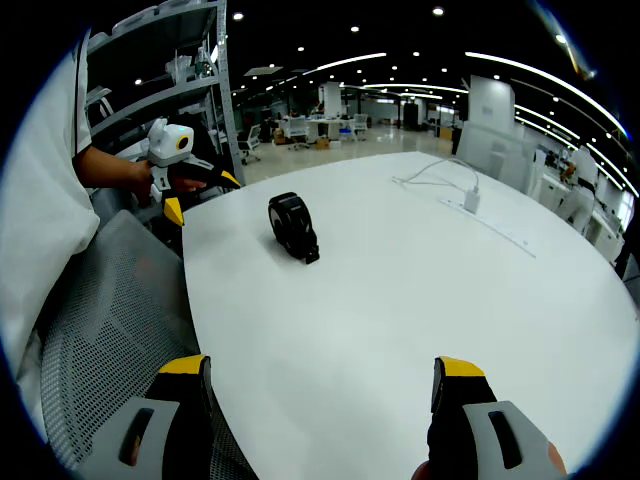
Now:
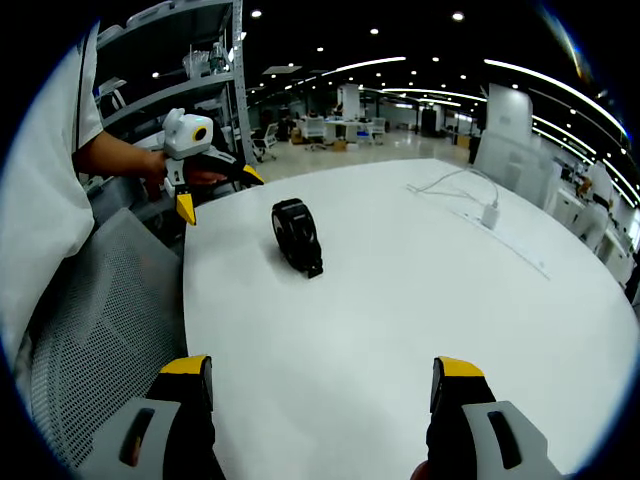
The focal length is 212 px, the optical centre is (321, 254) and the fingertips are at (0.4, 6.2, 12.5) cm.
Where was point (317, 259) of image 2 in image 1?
[313, 246]
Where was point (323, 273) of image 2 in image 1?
[320, 259]
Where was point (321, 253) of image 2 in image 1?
[317, 240]
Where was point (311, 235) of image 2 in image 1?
[307, 225]
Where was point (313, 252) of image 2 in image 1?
[309, 240]
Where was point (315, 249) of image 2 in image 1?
[311, 237]
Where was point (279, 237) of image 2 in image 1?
[276, 229]
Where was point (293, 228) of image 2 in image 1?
[291, 218]
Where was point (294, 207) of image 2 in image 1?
[290, 199]
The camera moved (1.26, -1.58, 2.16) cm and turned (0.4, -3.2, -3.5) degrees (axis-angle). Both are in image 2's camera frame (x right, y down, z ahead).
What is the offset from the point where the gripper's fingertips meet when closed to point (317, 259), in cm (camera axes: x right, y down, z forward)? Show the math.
Same point in image 1: (313, 246)
Lens distortion: too large to triangulate
Depth by eye ≈ 29.2 cm
Right of the camera = (x − centre x) × depth / focal length = (317 − 321) × 29.2 / 212 = -0.6 cm
Down from the camera = (y − centre y) × depth / focal length = (259 − 254) × 29.2 / 212 = 0.7 cm
From the fingertips = (right, down, depth) − fingertips = (-0.6, 0.7, 29.2) − (0.4, 6.2, 12.5) = (-1.0, -5.5, 16.7) cm
Between the fingers? no
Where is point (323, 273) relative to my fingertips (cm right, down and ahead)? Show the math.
Same point in image 1: (320, 259)
Lens distortion: small
Corrected for the turn = (320, 259) rotated by (-0.4, 3.2, 3.5) degrees = (331, 261)
Shift in y = 261 − 273 = -12 px
Pixels from centre = 261 − 254 = 7 px
Depth = (focal length × move down − pixels from centre × move ahead) / shift = (212 × (-1.58) − 7 × 2.16) / (-12) = (-334.96 − 15.12) / (-12) = -350.08 / (-12) = 29.2 cm
Right of the camera = (x − centre x) × depth / focal length = (323 − 321) × 29.2 / 212 = 0.3 cm
Down from the camera = (y − centre y) × depth / focal length = (273 − 254) × 29.2 / 212 = 2.6 cm
From the fingertips = (right, down, depth) − fingertips = (0.3, 2.6, 29.2) − (0.4, 6.2, 12.5) = (-0.1, -3.6, 16.7) cm
Between the fingers? no
